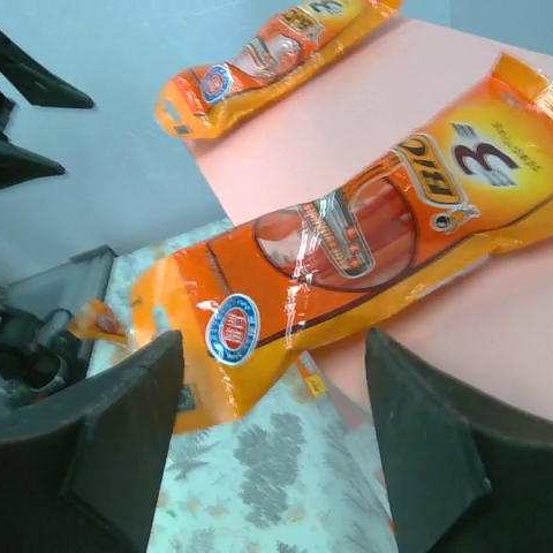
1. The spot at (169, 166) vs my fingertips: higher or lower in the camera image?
The spot at (169, 166) is higher in the camera image.
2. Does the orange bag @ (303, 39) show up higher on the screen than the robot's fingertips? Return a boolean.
True.
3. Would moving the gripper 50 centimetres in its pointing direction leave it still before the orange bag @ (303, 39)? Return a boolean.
false
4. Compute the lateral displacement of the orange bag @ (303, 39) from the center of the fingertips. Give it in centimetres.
That's 1.6 centimetres right.
